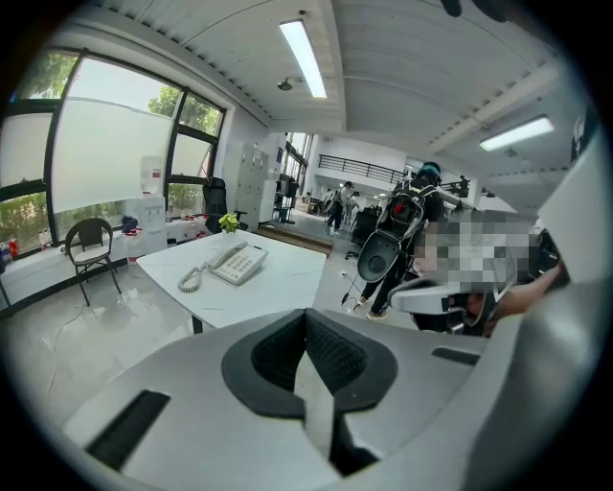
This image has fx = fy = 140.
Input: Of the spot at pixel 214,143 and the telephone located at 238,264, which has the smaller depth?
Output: The telephone located at 238,264 is closer to the camera.
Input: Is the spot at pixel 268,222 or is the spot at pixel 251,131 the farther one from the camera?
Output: Probably the spot at pixel 268,222.
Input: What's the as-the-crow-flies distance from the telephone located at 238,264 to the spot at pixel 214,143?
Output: Around 3.0 meters.
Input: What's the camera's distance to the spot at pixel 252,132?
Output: Roughly 2.7 meters.
